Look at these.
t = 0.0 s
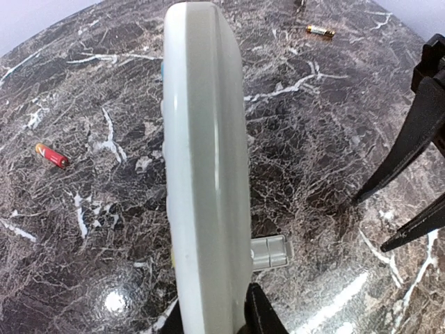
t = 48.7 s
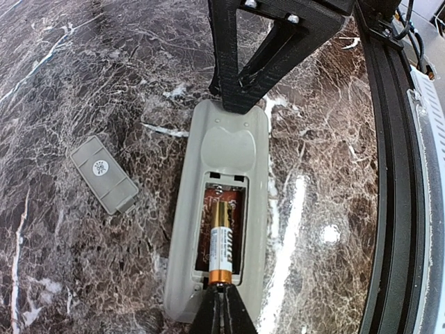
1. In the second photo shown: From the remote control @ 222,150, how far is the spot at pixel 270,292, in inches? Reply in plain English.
The distance from the remote control @ 222,150 to the spot at pixel 270,292 is 3.4 inches.
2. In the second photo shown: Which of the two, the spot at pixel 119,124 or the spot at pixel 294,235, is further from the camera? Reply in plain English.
Between the spot at pixel 294,235 and the spot at pixel 119,124, the one that lies farther from the camera is the spot at pixel 119,124.
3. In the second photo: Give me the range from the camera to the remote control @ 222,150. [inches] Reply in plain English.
The remote control @ 222,150 sits 5.1 inches from the camera.
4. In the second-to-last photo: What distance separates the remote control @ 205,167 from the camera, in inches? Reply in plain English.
The remote control @ 205,167 lies at roughly 2.0 inches from the camera.
